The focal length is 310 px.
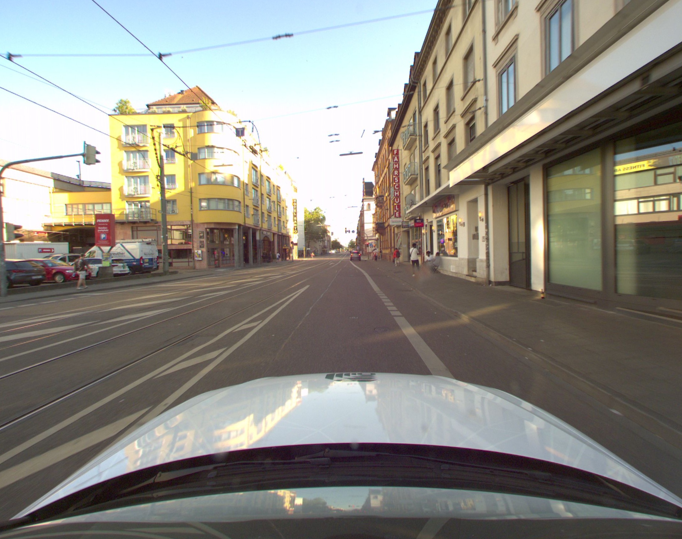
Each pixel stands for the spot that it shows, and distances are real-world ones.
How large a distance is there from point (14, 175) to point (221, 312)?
3911cm

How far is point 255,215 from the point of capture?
42.2 m

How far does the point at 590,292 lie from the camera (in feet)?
21.2

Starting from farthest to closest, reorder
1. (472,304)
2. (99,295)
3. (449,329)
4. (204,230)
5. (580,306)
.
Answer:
(204,230)
(99,295)
(472,304)
(580,306)
(449,329)

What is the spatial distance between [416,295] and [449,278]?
3.88 metres

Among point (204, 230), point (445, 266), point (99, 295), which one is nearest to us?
point (99, 295)

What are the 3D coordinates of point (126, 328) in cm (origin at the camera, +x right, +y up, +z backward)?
(-463, -126, -680)

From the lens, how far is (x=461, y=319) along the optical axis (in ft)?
23.0

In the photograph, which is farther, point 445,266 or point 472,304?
point 445,266

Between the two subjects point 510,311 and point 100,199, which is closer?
point 510,311

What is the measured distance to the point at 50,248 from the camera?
1107 inches

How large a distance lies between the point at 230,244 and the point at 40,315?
32.1 m

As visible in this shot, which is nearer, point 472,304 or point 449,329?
point 449,329

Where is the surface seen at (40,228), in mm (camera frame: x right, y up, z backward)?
(-32658, 4450, -33859)

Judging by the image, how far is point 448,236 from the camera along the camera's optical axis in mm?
17951

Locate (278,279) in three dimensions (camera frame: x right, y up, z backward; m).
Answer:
(-3.72, -0.54, -18.41)

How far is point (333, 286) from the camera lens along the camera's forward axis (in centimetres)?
1376

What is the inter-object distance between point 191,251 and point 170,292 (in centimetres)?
2838

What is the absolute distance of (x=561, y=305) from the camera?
6812 mm

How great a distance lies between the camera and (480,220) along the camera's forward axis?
1189 centimetres

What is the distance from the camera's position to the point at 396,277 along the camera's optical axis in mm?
17731

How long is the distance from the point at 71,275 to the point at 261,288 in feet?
41.2

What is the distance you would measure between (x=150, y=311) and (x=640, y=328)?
1083 cm
